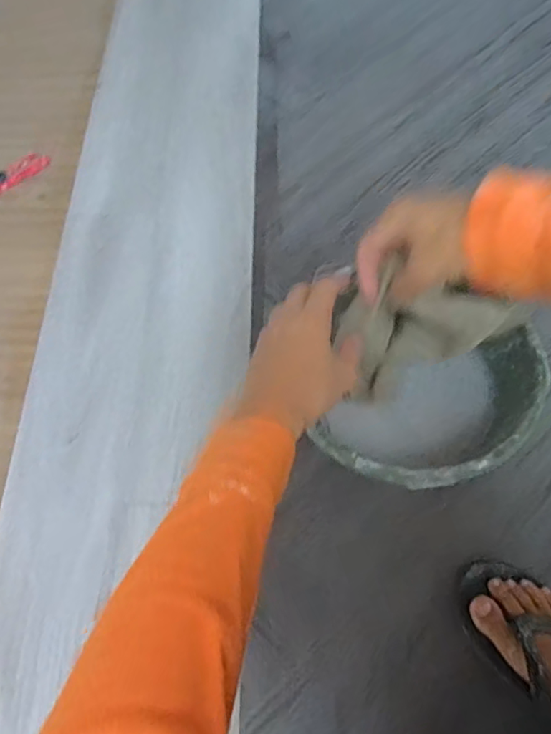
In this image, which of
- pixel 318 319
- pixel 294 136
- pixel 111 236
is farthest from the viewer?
pixel 294 136

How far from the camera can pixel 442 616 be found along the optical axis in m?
0.563

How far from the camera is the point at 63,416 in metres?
0.696

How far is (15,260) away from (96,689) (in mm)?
760

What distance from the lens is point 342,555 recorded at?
0.595m

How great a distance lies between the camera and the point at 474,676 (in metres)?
0.531

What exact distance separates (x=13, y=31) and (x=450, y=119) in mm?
952

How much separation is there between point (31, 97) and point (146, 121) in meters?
0.368

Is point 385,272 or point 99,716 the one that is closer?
point 99,716

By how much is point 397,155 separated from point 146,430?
60.7 cm

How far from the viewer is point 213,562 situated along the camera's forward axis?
0.895 ft

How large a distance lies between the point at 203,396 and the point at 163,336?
0.371 ft

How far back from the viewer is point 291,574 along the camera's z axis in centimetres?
58.7

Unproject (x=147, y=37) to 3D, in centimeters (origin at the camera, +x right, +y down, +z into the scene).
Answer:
(-26.9, -69.3, 112.8)

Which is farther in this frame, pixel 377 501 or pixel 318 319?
pixel 377 501

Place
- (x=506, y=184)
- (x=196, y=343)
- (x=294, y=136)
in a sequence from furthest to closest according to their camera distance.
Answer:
(x=294, y=136) → (x=196, y=343) → (x=506, y=184)

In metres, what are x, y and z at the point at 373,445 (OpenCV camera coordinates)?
(0.106, 0.085, 0.570)

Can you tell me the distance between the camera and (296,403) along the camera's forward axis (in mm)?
381

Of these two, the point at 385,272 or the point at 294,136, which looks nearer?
the point at 385,272

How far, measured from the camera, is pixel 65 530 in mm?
630

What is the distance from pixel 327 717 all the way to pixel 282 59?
3.516ft

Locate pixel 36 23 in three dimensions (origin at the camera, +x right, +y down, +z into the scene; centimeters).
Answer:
(-53.1, -76.3, 118.8)

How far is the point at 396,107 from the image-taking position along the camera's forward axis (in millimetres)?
933
